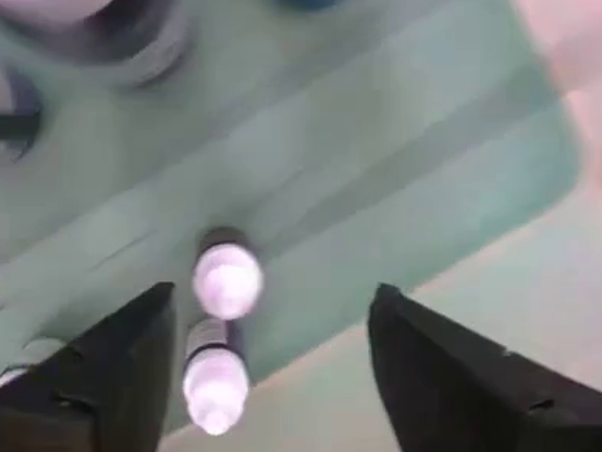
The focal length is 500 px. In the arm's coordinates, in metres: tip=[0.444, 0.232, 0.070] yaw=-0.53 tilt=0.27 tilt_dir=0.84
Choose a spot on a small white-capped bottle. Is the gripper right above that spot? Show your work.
Small white-capped bottle: at (226, 268)
Going straight down, the gripper lands at: (258, 266)
Gap right in the image ≈ -0.012 m
Gap up in the image ≈ 0.006 m
Image right, in the arm's axes = (cos(yaw), sin(yaw)) = (cos(-0.53), sin(-0.53)) = (0.863, -0.506)
Image up, in the arm's axes = (-sin(yaw), cos(yaw)) = (0.506, 0.863)
Move = gap right * image right + gap up * image up = -0.012 * (0.863, -0.506) + 0.006 * (0.506, 0.863) = (-0.007, 0.011) m
Target = tip + move = (0.444, 0.232) + (-0.007, 0.011) = (0.437, 0.243) m
Length of the move = sqrt((-0.007)^2 + 0.011^2) = 0.013 m
Lined up (within 0.02 m)? 0.013 < 0.02, so yes
